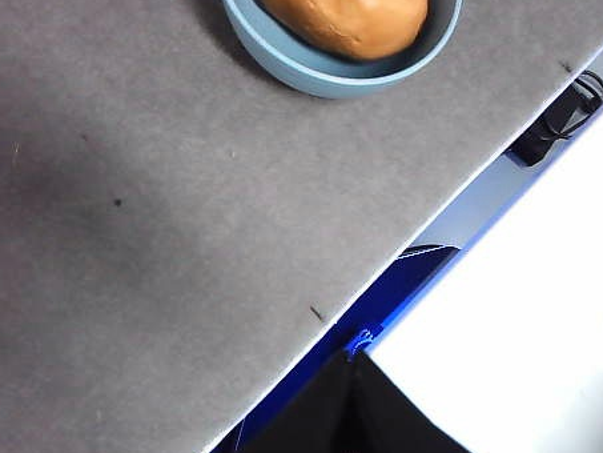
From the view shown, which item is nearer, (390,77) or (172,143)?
(390,77)

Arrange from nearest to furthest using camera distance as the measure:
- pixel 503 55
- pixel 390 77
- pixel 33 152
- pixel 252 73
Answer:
pixel 390 77 → pixel 33 152 → pixel 252 73 → pixel 503 55

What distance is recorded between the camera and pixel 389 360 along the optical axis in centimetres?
30.2

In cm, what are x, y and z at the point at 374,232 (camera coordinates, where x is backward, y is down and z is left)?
(-31.8, 0.3, -3.9)

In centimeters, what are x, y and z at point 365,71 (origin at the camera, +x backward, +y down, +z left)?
(-32.2, -8.2, -3.4)

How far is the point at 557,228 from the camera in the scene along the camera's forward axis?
0.337m

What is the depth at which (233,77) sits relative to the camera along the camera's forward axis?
1.070 ft

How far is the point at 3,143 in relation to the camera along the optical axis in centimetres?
29.8

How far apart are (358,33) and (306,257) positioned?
0.113m

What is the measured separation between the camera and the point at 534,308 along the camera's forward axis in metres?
0.322

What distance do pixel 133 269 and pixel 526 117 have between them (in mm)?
235

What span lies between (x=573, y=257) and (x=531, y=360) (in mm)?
66

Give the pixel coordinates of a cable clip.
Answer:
[561,115]

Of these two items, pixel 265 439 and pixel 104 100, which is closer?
pixel 265 439

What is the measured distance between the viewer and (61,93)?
308 mm

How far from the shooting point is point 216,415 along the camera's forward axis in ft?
0.923

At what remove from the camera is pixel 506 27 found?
1.195 feet

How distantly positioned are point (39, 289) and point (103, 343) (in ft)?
0.122
